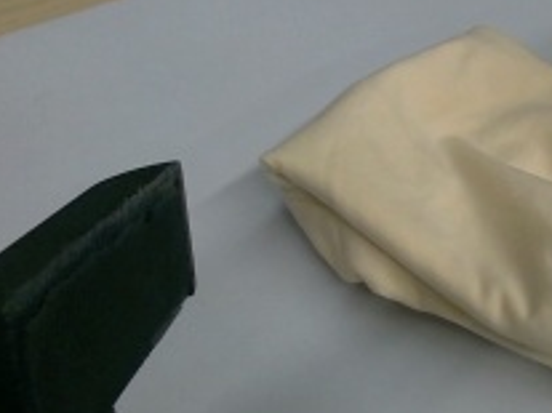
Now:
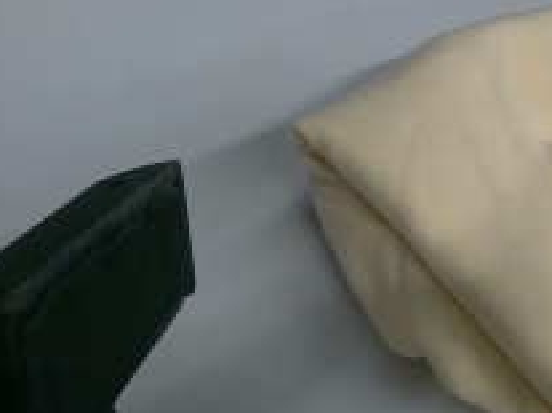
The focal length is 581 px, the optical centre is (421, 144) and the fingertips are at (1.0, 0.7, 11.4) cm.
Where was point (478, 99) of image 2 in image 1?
[380, 120]
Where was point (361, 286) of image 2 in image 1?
[321, 247]
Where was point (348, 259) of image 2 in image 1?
[311, 234]
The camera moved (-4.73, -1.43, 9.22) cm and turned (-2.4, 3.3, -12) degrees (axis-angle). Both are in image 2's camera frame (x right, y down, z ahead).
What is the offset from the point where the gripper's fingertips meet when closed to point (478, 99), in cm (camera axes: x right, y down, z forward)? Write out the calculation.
In image 1: (380, 120)
Lens distortion: small
With the camera's turn undone = (380, 120) rotated by (2.4, -3.3, 12) degrees = (355, 84)
Parallax in x = 355 - 478 = -123 px
Pixels from centre = 355 - 421 = -66 px
Depth = (focal length · move right - pixels from centre · move ahead) / parallax = (581 · (-4.73) - (-66) · 9.22) / (-123) = (-2748.13 - (-608.52)) / (-123) = -2139.61 / (-123) = 17.4 cm
Right of the camera = (x - centre x) · depth / focal length = (478 - 421) · 17.4 / 581 = 1.7 cm
Down from the camera = (y - centre y) · depth / focal length = (99 - 144) · 17.4 / 581 = -1.3 cm
Offset = (right, down, depth) - fingertips = (1.7, -1.3, 17.4) - (1.0, 0.7, 11.4) = (0.7, -2.0, 6.0) cm
Between the fingers? no
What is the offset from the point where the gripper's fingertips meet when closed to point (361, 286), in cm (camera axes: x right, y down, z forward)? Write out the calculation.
In image 1: (321, 247)
Lens distortion: small
With the camera's turn undone = (321, 247) rotated by (2.4, -3.3, 12) degrees = (270, 197)
Parallax in x = 270 - 361 = -91 px
Pixels from centre = 270 - 421 = -151 px
Depth = (focal length · move right - pixels from centre · move ahead) / parallax = (581 · (-4.73) - (-151) · 9.22) / (-91) = (-2748.13 - (-1392.22)) / (-91) = -1355.91 / (-91) = 14.9 cm
Right of the camera = (x - centre x) · depth / focal length = (361 - 421) · 14.9 / 581 = -1.5 cm
Down from the camera = (y - centre y) · depth / focal length = (286 - 144) · 14.9 / 581 = 3.6 cm
Offset = (right, down, depth) - fingertips = (-1.5, 3.6, 14.9) - (1.0, 0.7, 11.4) = (-2.5, 2.9, 3.5) cm
Between the fingers? no
